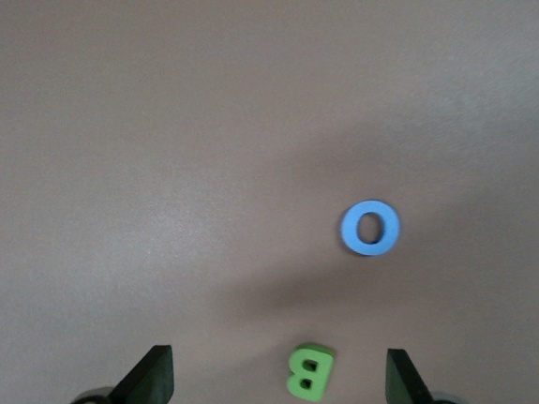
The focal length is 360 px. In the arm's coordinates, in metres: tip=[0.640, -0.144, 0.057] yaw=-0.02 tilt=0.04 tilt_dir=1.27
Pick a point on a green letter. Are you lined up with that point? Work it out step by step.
Green letter: pixel (311, 360)
Going straight down, the gripper lands at: (285, 325)
Offset right in the picture ≈ 0.015 m
Offset up in the picture ≈ -0.023 m
Picture right, in the arm's axes = (cos(yaw), sin(yaw)) = (cos(-0.02), sin(-0.02)) = (1.000, -0.020)
Picture up, in the arm's axes = (-sin(yaw), cos(yaw)) = (0.020, 1.000)
Move = offset right * picture right + offset up * picture up = 0.015 * (1.000, -0.020) + (-0.023) * (0.020, 1.000) = (0.015, -0.023) m
Target = tip + move = (0.640, -0.144) + (0.015, -0.023) = (0.655, -0.167) m
Length of the move = sqrt(0.015^2 + (-0.023)^2) = 0.027 m
Lined up (within 0.02 m)? 0.027 >= 0.02, so no
